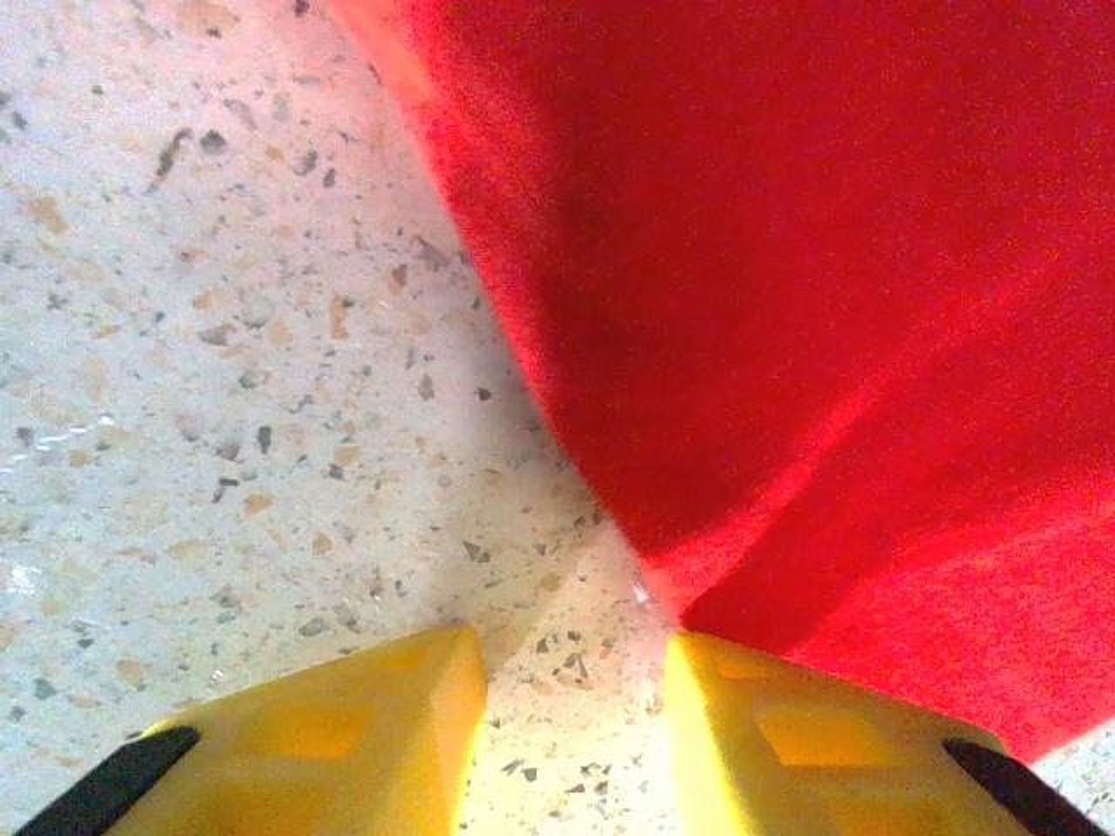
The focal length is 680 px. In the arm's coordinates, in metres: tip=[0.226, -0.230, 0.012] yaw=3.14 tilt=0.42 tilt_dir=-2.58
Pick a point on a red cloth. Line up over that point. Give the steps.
Red cloth: at (791, 244)
Spot straight below the gripper: (561, 657)
Gap right in the picture: about 0.031 m
Gap up in the picture: about 0.056 m
Picture right, in the arm's axes = (cos(yaw), sin(yaw)) = (cos(3.14), sin(3.14)) = (-1.000, 0.002)
Picture up, in the arm's axes = (-sin(yaw), cos(yaw)) = (-0.002, -1.000)
Move = gap right * picture right + gap up * picture up = 0.031 * (-1.000, 0.002) + 0.056 * (-0.002, -1.000) = (-0.031, -0.056) m
Goal = tip + move = (0.226, -0.230) + (-0.031, -0.056) = (0.195, -0.286) m
Length of the move = sqrt((-0.031)^2 + (-0.056)^2) = 0.064 m
Lined up already (within 0.02 m)? 0.064 >= 0.02, so no
